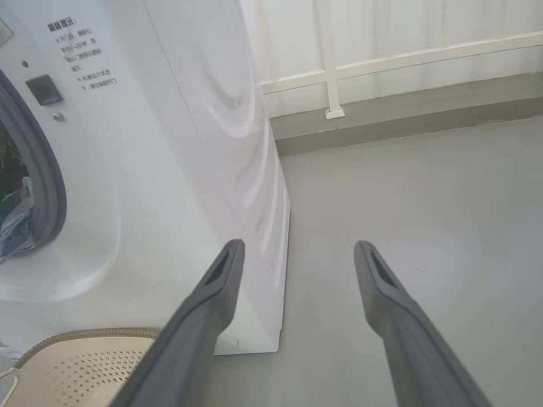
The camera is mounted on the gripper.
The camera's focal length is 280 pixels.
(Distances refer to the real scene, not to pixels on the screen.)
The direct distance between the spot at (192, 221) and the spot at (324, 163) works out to 31.1 in.
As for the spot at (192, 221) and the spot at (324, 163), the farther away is the spot at (324, 163).
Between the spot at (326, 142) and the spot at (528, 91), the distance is 28.3 in.
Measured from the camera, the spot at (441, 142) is 36.5 in away.
